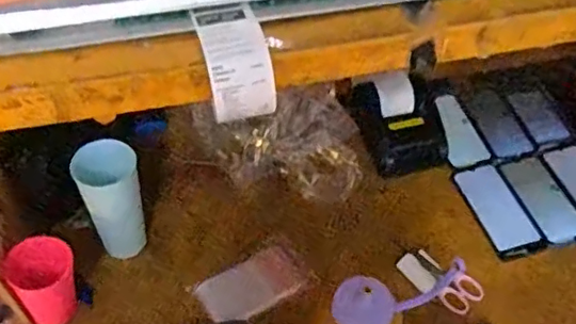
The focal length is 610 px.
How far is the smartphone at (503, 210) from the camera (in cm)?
92.0
